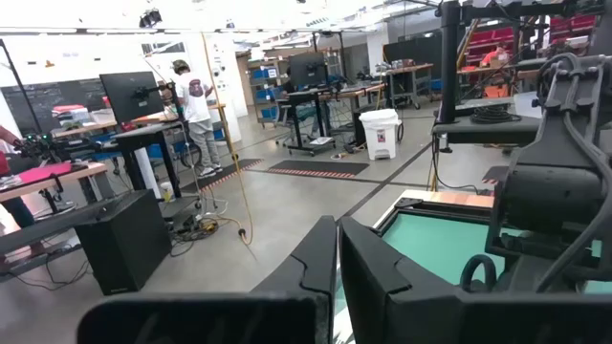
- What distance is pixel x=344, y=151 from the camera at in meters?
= 4.61
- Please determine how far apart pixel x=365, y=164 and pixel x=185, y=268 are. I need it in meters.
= 2.46
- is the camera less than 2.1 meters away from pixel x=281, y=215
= no
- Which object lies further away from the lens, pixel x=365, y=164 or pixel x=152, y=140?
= pixel x=365, y=164
